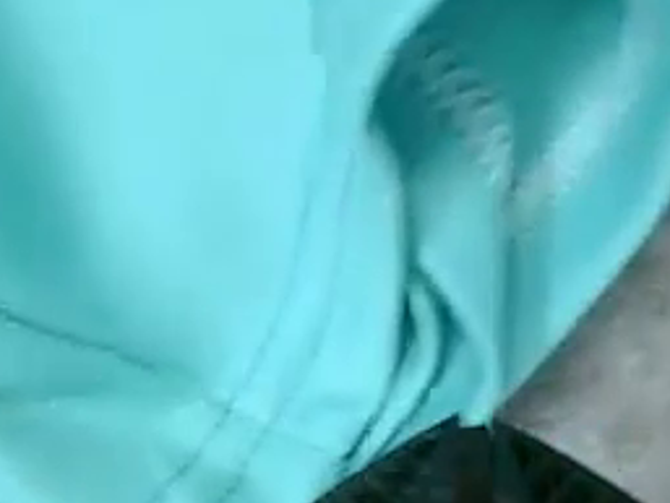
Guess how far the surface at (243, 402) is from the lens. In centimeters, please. Depth: 17.7 cm.
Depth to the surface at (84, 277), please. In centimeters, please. The surface at (84, 277) sits about 17.5 cm away.
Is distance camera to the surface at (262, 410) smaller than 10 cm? No.
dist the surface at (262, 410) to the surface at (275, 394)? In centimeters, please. Close to 0.3 cm.
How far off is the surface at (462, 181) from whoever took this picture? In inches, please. About 6.6 in.
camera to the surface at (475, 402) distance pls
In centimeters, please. Somewhere near 17.3 cm.
